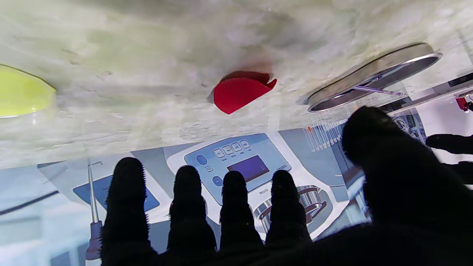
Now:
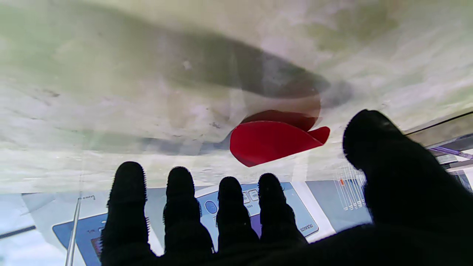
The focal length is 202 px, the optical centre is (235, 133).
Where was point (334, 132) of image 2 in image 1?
[285, 83]
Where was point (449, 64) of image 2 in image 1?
[338, 33]
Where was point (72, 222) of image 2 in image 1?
[88, 184]
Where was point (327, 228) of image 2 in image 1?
[299, 166]
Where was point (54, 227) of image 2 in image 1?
[74, 189]
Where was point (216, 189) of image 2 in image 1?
[204, 145]
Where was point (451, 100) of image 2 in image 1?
[355, 52]
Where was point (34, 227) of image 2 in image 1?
[57, 191]
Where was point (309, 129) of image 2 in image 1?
[267, 82]
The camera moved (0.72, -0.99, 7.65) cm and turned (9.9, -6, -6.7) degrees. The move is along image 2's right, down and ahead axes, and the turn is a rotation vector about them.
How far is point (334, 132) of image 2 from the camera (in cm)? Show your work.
Same point in image 1: (285, 83)
Lens distortion: small
Corrected for the turn = (285, 83) rotated by (-9.9, 6, 6.7) degrees = (310, 125)
Shift in x = 310 − 334 = -24 px
Pixels from centre = 310 − 235 = 75 px
Depth = (focal length × move right − pixels from centre × move ahead) ÷ shift = (202 × 0.72 − 75 × 7.65) ÷ (-24) = (145.44 − 573.75) ÷ (-24) = -428.31 ÷ (-24) = 17.8 cm
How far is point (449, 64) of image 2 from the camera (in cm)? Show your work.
Same point in image 1: (338, 33)
Lens distortion: too large to triangulate
Estimated depth ≈ 10.3 cm
